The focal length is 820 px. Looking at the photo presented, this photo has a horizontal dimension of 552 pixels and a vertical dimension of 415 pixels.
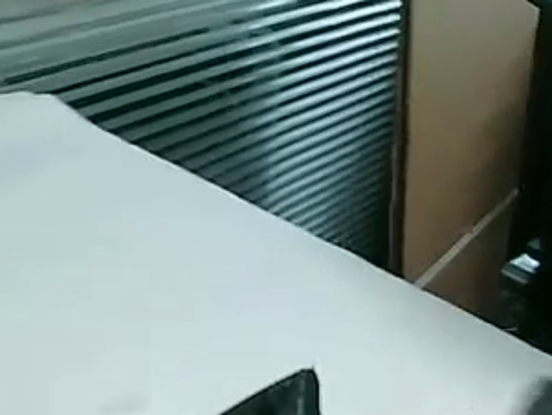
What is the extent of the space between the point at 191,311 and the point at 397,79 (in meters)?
0.657

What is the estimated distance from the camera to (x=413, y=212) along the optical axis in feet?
3.907

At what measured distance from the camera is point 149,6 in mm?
868

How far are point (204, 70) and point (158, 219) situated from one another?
37.9 cm

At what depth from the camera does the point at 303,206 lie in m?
1.170

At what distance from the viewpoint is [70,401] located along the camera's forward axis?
17.89 inches

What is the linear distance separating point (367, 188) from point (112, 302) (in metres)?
0.788

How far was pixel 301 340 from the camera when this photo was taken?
50.3cm

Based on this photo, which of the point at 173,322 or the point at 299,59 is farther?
the point at 299,59

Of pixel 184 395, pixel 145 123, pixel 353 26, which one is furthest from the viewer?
pixel 353 26

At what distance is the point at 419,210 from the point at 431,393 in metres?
0.750

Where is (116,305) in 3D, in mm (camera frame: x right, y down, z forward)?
(-98, 61, 525)

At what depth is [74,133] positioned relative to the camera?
0.712 metres

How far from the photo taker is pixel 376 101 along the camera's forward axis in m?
1.203

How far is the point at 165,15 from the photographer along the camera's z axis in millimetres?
888

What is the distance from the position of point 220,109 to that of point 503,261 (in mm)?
768

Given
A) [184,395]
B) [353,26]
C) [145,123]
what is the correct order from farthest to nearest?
1. [353,26]
2. [145,123]
3. [184,395]

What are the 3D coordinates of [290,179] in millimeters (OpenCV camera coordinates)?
(20, -38, 1129)

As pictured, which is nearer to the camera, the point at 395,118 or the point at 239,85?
the point at 239,85

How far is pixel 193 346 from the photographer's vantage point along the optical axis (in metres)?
0.495

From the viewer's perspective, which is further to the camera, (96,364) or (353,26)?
(353,26)

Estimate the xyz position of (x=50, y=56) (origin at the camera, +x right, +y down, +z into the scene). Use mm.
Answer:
(-206, -138, 808)

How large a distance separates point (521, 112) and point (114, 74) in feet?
2.582
